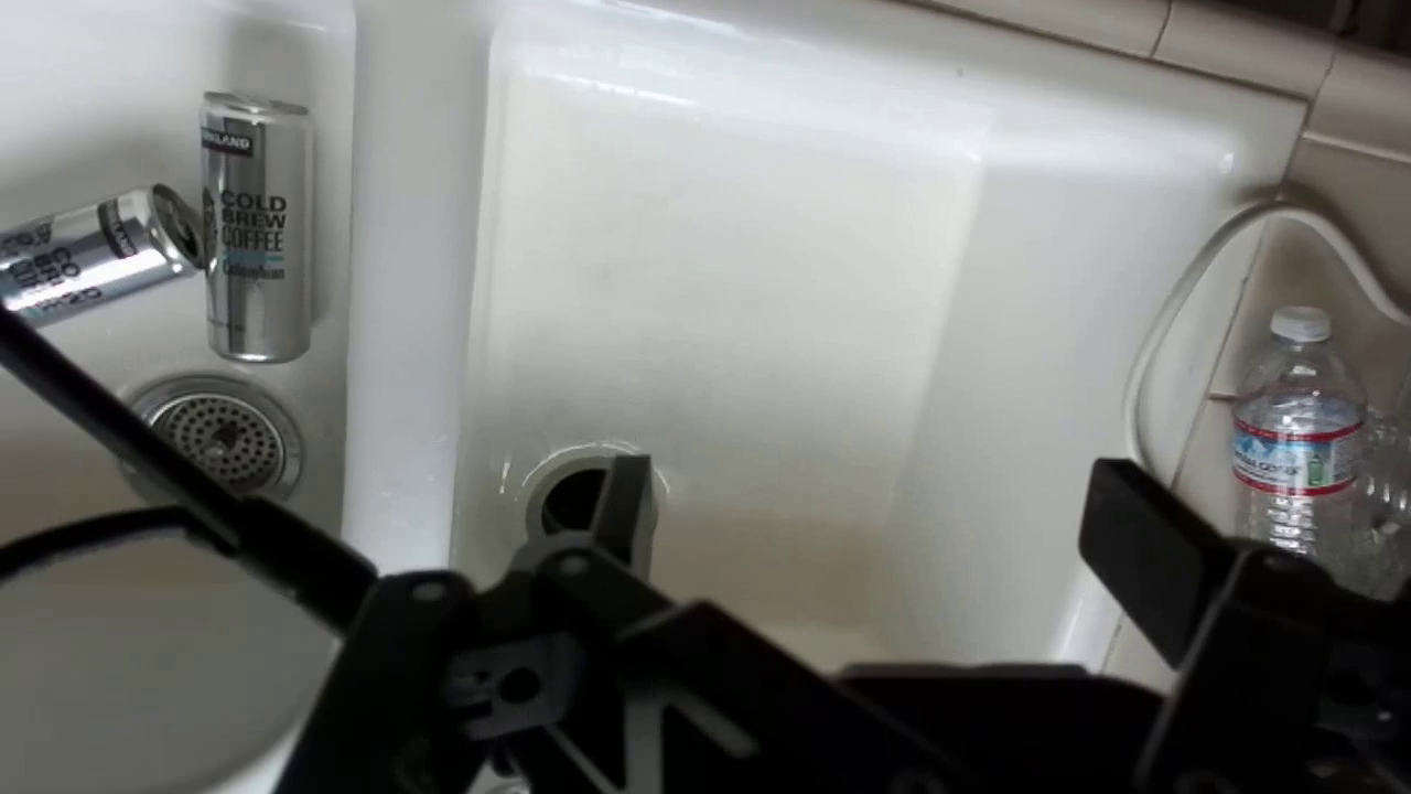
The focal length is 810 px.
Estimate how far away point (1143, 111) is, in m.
0.44
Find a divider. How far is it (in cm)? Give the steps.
Position in the image: (408, 276)
Opposite edges: (351, 283), (470, 286)
Apparent size = √((470 − 351)² + (286 − 283)²) = 119 px
Actual size ≈ 6.0 cm
Depth = focal length × actual size ÷ apparent size = 810 × 6.0 ÷ 119 = 40.8 cm
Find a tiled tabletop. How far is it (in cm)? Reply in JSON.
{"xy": [1367, 182], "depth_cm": 47.2}
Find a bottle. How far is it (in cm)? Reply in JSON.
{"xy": [1301, 430], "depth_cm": 47.2}
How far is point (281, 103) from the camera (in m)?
0.50
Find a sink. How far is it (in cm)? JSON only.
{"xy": [771, 309], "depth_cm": 68.0}
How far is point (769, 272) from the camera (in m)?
0.67
